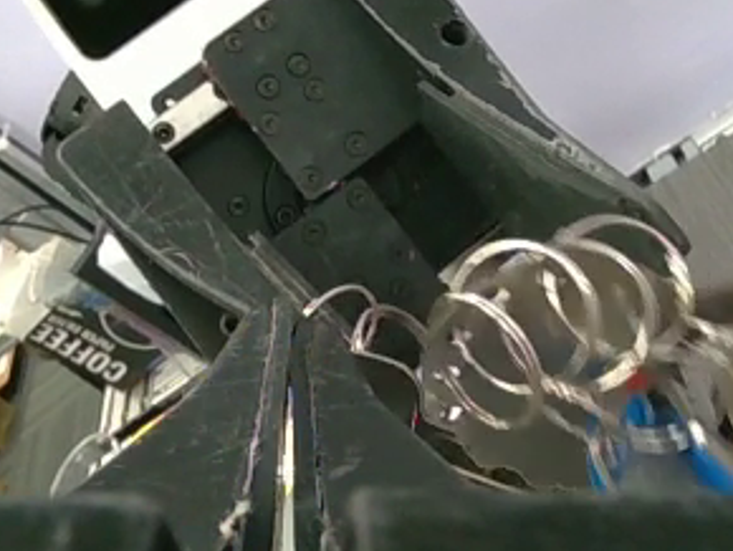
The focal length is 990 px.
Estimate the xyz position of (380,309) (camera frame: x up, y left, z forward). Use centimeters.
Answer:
(-0.8, -0.3, 24.8)

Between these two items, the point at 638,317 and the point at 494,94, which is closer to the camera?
the point at 638,317

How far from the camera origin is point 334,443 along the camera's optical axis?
0.096 m

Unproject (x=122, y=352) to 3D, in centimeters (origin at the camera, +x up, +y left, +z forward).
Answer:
(-8.1, 26.0, 104.6)

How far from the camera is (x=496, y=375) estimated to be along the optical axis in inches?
7.80

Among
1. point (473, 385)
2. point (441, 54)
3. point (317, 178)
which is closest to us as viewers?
point (473, 385)

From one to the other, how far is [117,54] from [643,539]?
0.250m

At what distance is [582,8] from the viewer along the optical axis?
0.704 m

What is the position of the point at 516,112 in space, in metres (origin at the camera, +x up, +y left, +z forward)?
(0.035, -0.032, 0.214)

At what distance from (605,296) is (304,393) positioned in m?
0.088

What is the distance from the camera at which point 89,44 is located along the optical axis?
25.5 cm

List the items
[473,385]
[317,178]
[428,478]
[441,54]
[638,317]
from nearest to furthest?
[428,478]
[638,317]
[473,385]
[441,54]
[317,178]

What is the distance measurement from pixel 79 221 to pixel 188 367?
0.995ft

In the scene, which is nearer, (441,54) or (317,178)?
(441,54)

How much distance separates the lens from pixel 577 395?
0.183 metres

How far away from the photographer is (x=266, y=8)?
9.90 inches

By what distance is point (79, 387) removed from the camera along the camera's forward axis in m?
2.967

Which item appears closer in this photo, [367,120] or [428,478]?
[428,478]

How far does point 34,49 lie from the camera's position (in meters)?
0.679

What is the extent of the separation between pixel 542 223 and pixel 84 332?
864 millimetres

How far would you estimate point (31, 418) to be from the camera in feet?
10.137

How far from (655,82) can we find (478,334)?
60.4cm

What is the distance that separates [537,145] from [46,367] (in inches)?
126.47
